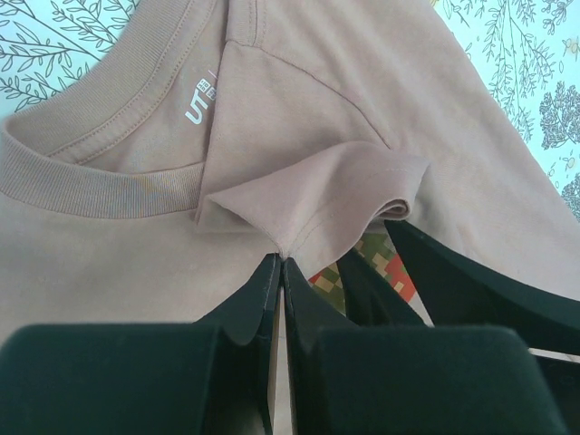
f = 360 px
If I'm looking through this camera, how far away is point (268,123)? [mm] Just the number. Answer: 185
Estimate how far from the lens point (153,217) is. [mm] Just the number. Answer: 177
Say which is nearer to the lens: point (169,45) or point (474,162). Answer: point (169,45)
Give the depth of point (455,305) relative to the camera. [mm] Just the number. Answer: 157
